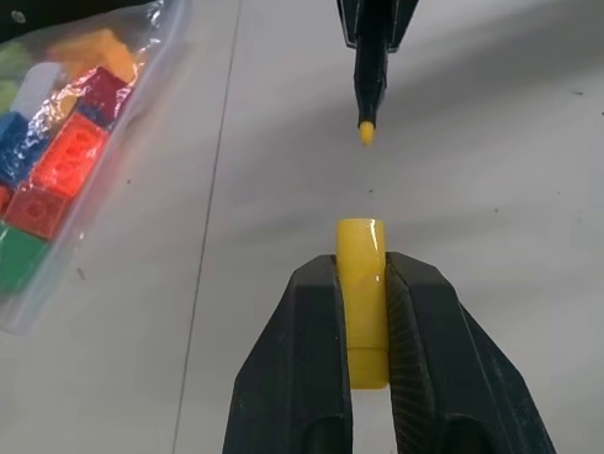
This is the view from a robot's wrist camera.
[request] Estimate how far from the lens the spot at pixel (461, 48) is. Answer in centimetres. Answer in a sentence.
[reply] The spot at pixel (461, 48) sits 28.3 centimetres from the camera.
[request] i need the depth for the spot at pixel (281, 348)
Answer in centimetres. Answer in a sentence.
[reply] The spot at pixel (281, 348) sits 7.0 centimetres from the camera.
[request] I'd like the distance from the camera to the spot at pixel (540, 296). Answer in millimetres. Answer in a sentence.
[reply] From the lens, the spot at pixel (540, 296) is about 193 millimetres away.
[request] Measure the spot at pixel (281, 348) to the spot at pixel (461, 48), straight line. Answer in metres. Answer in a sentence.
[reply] The spot at pixel (281, 348) and the spot at pixel (461, 48) are 0.263 metres apart.
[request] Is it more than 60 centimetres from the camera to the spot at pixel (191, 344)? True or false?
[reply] false
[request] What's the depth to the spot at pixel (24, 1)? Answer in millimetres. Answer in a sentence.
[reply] Seen from the camera, the spot at pixel (24, 1) lies at a depth of 448 millimetres.
